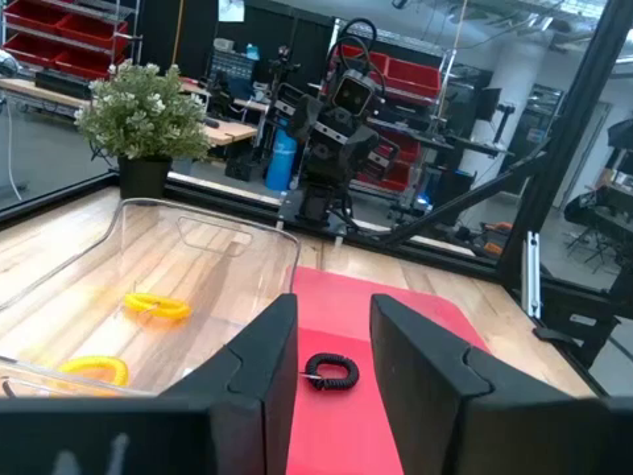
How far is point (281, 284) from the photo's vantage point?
21.95 inches

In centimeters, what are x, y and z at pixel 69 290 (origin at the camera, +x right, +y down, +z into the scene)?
(-24.8, 5.3, 41.3)

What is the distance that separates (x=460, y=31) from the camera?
13.221ft

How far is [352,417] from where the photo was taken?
358 millimetres

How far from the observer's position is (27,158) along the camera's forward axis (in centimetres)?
309.4

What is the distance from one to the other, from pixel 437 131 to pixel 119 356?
12.334 ft

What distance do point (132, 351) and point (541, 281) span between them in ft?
2.36

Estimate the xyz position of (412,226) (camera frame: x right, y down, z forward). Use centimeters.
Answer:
(18.0, -2.1, 82.0)

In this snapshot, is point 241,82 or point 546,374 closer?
point 546,374

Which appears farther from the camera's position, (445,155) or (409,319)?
(445,155)

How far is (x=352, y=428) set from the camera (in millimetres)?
346

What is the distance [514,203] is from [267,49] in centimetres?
369.3

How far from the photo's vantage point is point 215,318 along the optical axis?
1.442 ft

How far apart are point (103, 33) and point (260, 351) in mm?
4409

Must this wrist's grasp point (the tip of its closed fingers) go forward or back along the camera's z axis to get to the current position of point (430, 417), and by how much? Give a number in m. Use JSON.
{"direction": "back", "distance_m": 0.039}

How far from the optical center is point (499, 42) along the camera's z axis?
4045mm

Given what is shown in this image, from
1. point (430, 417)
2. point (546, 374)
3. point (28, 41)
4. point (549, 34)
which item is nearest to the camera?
point (430, 417)

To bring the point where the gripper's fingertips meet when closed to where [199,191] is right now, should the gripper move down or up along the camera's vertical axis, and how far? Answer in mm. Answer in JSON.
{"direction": "up", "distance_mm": 109}

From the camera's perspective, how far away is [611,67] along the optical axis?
2.266 feet

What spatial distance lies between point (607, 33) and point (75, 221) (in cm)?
82.9

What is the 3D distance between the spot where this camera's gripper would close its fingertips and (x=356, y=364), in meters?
0.34

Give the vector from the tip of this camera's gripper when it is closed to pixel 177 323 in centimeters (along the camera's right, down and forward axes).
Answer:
(-14.3, 6.5, 30.4)

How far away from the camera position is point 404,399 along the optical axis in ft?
0.27

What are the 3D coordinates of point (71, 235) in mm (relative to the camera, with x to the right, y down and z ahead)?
(-308, -2, 522)

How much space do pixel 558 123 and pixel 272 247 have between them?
0.52 meters

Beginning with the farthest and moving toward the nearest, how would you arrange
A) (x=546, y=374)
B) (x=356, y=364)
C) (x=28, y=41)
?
(x=28, y=41)
(x=546, y=374)
(x=356, y=364)

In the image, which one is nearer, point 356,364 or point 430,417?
point 430,417
